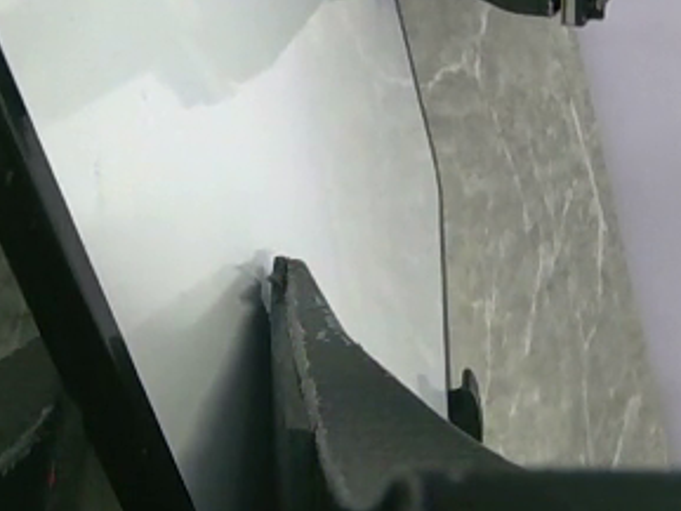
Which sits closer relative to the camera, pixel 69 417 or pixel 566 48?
pixel 69 417

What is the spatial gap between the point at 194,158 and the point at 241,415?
36mm

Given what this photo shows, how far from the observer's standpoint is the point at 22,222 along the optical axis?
0.080 meters

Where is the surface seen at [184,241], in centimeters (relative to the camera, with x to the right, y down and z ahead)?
(-2.0, -0.2, 11.7)

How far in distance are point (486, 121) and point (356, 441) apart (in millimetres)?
537

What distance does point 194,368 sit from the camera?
0.368 ft

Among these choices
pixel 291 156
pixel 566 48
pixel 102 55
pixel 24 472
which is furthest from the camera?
pixel 566 48

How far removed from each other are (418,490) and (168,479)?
60mm

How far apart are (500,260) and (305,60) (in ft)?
1.289

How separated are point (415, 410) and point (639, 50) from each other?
739 mm

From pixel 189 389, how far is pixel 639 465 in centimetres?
63.6

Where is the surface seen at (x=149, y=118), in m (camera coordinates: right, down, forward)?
(-0.024, -0.017, 0.114)

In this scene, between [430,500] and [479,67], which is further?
[479,67]

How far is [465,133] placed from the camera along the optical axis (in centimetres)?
57.8

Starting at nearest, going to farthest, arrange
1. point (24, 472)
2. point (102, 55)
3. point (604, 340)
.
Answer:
point (24, 472) < point (102, 55) < point (604, 340)

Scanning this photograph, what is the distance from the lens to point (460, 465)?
7.6cm

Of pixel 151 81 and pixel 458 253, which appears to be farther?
pixel 458 253

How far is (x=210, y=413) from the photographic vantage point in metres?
0.114

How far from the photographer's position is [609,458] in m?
0.653

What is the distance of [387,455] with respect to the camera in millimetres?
78

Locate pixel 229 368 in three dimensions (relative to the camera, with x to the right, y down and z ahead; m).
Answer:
(-0.015, 0.015, 0.124)

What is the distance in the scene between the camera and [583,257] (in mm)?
680

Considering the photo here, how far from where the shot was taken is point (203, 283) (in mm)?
121
